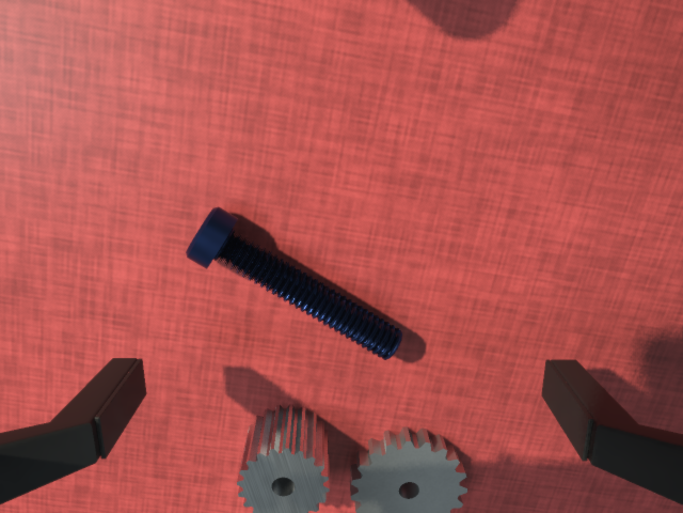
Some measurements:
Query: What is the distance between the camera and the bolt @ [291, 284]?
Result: Approx. 14.5 centimeters
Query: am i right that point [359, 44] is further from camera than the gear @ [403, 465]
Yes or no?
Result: No
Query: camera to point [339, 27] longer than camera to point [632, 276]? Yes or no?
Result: No
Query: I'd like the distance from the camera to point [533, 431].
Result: Approx. 17.5 centimeters
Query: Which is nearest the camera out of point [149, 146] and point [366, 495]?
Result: Point [149, 146]
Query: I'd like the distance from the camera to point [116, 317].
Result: Approx. 15.8 centimeters
